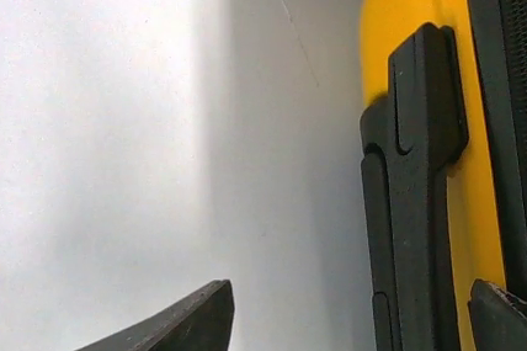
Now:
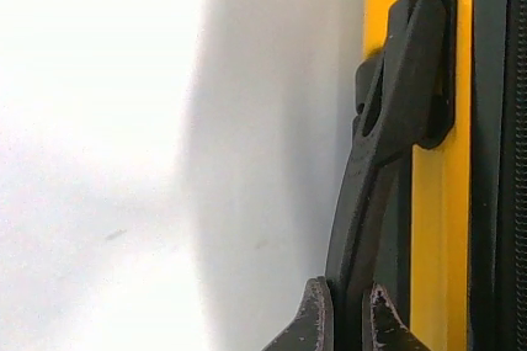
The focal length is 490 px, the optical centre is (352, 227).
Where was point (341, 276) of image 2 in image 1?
moved
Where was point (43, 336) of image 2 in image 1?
out of view
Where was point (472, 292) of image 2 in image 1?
moved
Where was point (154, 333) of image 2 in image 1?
out of view
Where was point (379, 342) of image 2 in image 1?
on the gripper
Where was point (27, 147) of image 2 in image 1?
out of view
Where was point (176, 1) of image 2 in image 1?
out of view
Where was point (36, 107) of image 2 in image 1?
out of view
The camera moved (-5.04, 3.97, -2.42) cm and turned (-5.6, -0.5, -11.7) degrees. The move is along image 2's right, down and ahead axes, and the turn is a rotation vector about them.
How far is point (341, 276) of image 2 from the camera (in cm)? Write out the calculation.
In image 1: it moved, so can't triangulate
Depth ≈ 12.9 cm
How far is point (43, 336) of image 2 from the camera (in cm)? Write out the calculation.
In image 1: out of view, so can't triangulate
Depth ≈ 18.3 cm
